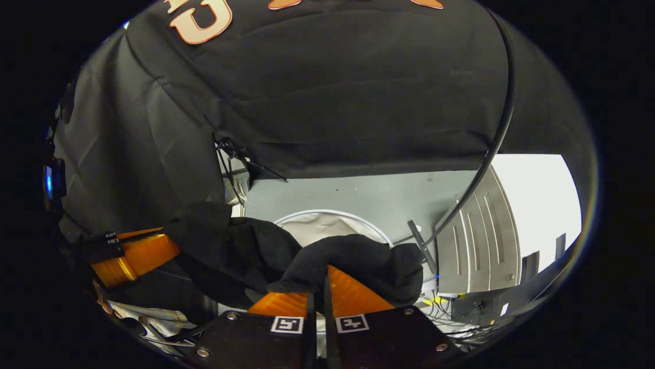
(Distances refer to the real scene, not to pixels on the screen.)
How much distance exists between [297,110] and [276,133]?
0.190 meters

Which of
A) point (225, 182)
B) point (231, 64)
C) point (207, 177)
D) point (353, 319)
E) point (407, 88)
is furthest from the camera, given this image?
point (225, 182)

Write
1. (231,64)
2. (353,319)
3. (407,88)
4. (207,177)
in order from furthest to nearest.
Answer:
1. (207,177)
2. (407,88)
3. (231,64)
4. (353,319)

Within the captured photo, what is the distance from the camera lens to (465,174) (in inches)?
38.03

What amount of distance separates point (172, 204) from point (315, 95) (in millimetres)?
1100

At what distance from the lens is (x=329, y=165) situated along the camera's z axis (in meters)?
1.066

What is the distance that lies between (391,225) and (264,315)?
973mm

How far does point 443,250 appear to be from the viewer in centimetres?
68.5

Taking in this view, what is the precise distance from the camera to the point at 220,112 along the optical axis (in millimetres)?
717

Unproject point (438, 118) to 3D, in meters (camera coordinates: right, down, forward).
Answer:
(0.546, -0.354, 0.727)

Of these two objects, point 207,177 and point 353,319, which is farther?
point 207,177

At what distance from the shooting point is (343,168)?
1.067 metres

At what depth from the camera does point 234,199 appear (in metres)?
1.113

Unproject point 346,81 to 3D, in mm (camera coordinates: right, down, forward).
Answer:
(81, -453, 613)

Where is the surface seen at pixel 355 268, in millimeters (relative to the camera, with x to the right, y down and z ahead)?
(25, 81, 143)

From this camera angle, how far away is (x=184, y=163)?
2.496ft

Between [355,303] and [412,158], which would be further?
[412,158]

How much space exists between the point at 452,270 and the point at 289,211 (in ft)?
3.150

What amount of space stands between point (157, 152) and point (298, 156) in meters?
0.801

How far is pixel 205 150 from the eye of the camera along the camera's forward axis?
0.762 meters

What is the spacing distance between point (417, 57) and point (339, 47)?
301 mm

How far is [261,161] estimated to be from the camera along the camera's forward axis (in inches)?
39.18

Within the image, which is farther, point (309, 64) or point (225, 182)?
point (225, 182)
